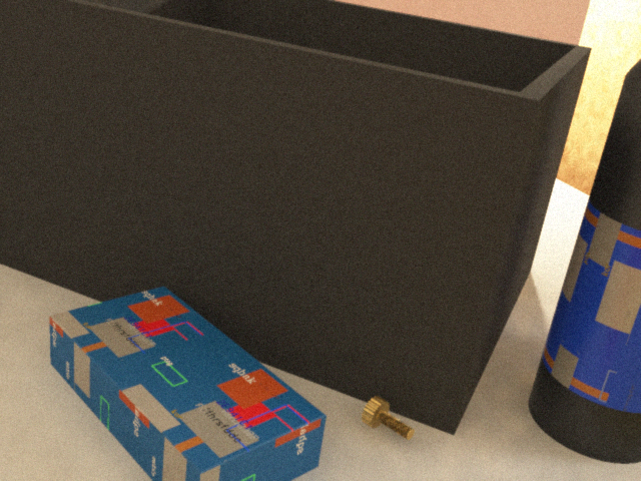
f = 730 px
what's the real distance the bolt near (381,416) to the box near (183,392)
Give it in cm. Answer in a sentence. It comes to 12.8 centimeters.
what's the real distance pixel (130,163) to pixel (508,398)
Give it in cm. Answer in a sentence. It comes to 31.4 centimeters.
what's the real distance pixel (334,327) to pixel (214,335)
Give it in cm. Answer in a sentence. It comes to 7.8 centimeters.
what's the real distance pixel (146,212) to pixel (374,388)
Give it in cm. Answer in a sentence. It comes to 20.1 centimeters.
depth from camera for the box near (183,392)
Give it in cm. Tell me briefly. Approximately 41.5 centimeters.
For this image, determine the depth of pixel (146,212). Give it in cm. Tell me briefly. Approximately 52.0 centimeters.
